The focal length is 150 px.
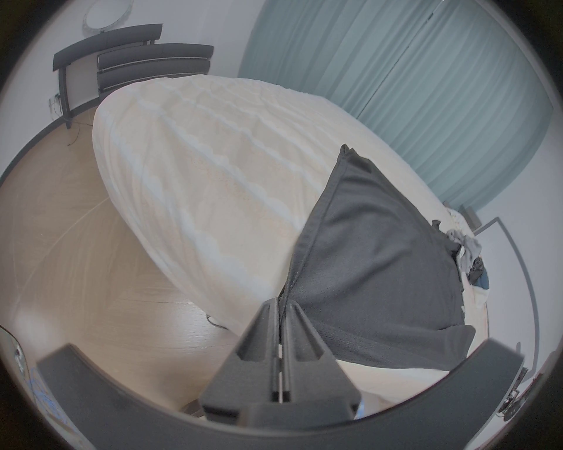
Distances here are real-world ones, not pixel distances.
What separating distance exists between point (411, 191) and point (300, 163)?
1.716 feet

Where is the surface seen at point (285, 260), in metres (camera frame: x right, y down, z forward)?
(0.003, 0.031, 0.131)

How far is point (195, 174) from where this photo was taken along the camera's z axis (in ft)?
0.45

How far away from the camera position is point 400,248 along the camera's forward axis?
0.661 ft

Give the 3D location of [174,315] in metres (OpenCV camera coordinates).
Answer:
(-0.329, 0.281, 0.368)

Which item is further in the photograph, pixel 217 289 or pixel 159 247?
pixel 159 247

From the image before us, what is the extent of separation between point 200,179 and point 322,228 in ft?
0.45

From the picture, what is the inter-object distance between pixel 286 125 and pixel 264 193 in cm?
21.5

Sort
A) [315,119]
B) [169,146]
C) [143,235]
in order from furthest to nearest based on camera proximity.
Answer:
[315,119]
[143,235]
[169,146]

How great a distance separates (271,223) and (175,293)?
1.549ft

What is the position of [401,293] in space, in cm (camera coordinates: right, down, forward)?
(15.6, 8.8, 15.5)

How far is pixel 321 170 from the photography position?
0.23m

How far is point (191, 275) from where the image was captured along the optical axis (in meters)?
0.14

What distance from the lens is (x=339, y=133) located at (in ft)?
1.38

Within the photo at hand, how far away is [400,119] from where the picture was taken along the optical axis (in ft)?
3.26

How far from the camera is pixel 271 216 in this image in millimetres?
148

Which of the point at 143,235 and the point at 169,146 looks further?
the point at 143,235

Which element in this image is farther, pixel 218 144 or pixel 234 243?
pixel 218 144

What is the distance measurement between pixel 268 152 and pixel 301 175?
0.06 metres

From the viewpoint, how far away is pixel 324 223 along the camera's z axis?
165 millimetres

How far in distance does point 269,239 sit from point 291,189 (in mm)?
74

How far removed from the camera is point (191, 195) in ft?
0.42

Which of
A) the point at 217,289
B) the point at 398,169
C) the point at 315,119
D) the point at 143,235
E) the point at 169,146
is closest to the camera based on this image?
the point at 217,289
